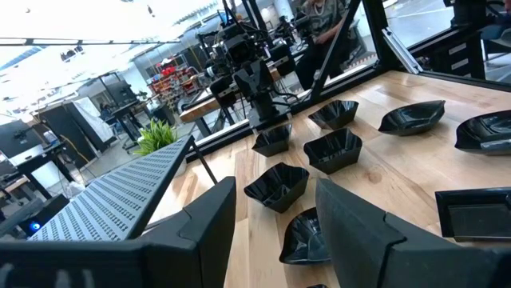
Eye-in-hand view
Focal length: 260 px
**Of two statements, 'the perforated rack located at (107, 214) is left of the centre' and 'the perforated rack located at (107, 214) is right of the centre', which is true, the second or the first?**
the first

**Would cropping away the left half of this picture keep the part of the perforated rack located at (107, 214) in view?**
no

**In normalised coordinates running from -1 at the right edge to +1 at the left edge, is the glossy black rounded plate located at (413, 118)'s horizontal coordinate positive or negative?**
negative

**Would a gripper entering from the left border of the photo reach the glossy black rounded plate located at (413, 118) sooner than one entering from the right border?**
no

